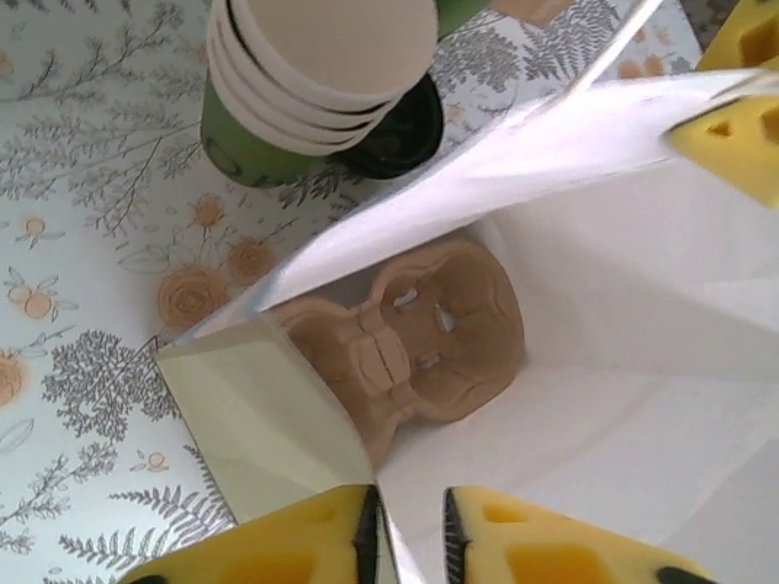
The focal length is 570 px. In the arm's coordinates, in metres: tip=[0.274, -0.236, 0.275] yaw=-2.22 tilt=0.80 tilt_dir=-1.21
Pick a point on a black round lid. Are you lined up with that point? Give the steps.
Black round lid: at (404, 141)
Spot straight below the gripper: (189, 449)
Error right in the image ≈ 0.126 m
Error up in the image ≈ 0.204 m
Image right, in the arm's axes = (cos(yaw), sin(yaw)) = (cos(-2.22), sin(-2.22)) = (-0.605, -0.797)
Image up, in the arm's axes = (-sin(yaw), cos(yaw)) = (0.797, -0.605)
Move = error right × image right + error up × image up = 0.126 × (-0.605, -0.797) + 0.204 × (0.797, -0.605) = (0.086, -0.224) m
Goal = tip + move = (0.274, -0.236) + (0.086, -0.224) = (0.360, -0.460) m
Distance to move = √(0.086² + (-0.224)²) = 0.240 m
Lined up (within 0.02 m)? 0.240 ≥ 0.02, so no
